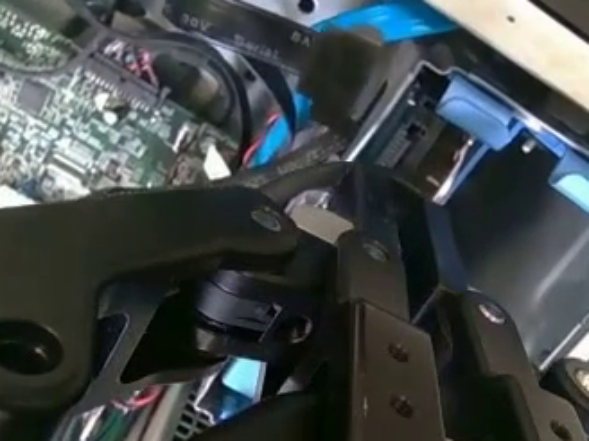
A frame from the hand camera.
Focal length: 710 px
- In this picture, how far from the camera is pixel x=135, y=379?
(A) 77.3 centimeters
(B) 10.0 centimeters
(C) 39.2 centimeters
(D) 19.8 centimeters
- B
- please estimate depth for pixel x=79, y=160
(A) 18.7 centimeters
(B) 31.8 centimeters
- B
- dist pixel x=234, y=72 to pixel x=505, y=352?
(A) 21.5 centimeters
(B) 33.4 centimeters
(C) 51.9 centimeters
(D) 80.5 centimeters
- A
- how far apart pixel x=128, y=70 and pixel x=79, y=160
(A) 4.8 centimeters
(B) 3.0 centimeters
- A
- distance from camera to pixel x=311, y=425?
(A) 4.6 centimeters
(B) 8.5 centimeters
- B
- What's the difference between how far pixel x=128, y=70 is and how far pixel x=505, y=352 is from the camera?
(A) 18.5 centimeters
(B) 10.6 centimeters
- A
